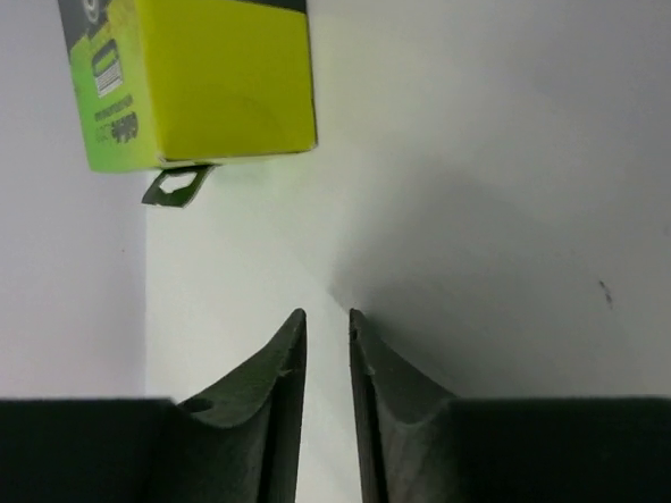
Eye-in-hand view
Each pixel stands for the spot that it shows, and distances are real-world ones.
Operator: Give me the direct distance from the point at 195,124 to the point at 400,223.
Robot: About 6.6 cm apart.
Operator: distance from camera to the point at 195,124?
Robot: Looks like 12.7 cm.
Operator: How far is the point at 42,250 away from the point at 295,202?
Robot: The distance is about 25.6 cm.
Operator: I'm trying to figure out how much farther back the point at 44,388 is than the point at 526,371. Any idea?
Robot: 29.5 cm more distance.
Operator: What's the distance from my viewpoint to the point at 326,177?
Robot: The depth is 15.5 cm.
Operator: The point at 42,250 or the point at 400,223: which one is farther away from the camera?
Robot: The point at 42,250 is farther.
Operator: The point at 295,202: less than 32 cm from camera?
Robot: Yep
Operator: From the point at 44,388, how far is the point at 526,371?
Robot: About 44.2 cm.
